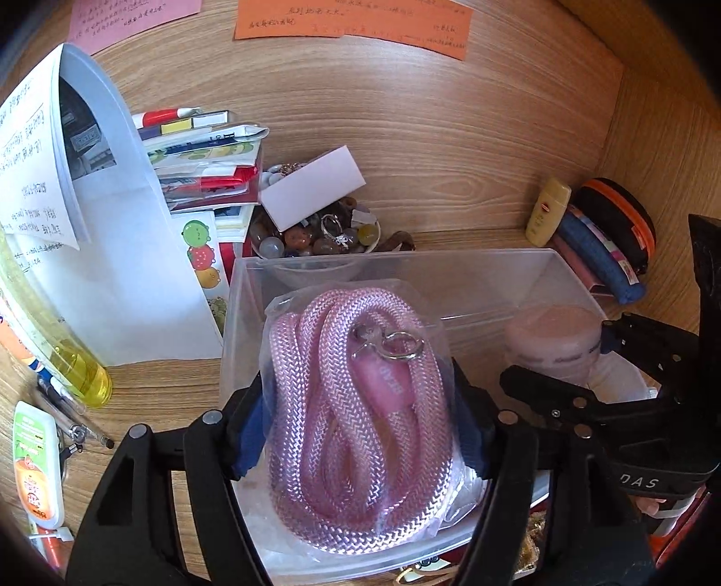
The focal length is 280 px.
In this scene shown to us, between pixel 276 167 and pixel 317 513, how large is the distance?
0.733 ft

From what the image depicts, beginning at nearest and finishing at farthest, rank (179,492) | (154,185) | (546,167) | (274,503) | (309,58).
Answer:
1. (274,503)
2. (154,185)
3. (179,492)
4. (309,58)
5. (546,167)

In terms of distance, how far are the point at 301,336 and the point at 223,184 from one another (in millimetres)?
86

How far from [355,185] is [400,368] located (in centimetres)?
13.7

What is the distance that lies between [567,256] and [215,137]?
1.418ft

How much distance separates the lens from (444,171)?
27.6cm

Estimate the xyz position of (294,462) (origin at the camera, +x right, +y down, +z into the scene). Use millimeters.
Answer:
(-21, 54, 74)

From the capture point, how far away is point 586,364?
0.10m

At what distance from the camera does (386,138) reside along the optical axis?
9.22 inches

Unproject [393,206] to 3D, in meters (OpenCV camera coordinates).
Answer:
(0.036, -0.094, 0.291)

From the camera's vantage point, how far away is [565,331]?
11.2 centimetres

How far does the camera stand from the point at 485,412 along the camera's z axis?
0.246 feet

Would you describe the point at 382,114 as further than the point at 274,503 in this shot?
Yes

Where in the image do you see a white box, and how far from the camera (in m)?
(312, 187), 0.179 m

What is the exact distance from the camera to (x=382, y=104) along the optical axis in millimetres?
208

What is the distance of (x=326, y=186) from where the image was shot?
181 mm

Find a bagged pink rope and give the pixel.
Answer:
(357, 419)

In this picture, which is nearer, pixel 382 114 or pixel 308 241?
pixel 308 241

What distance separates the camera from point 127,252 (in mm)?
107
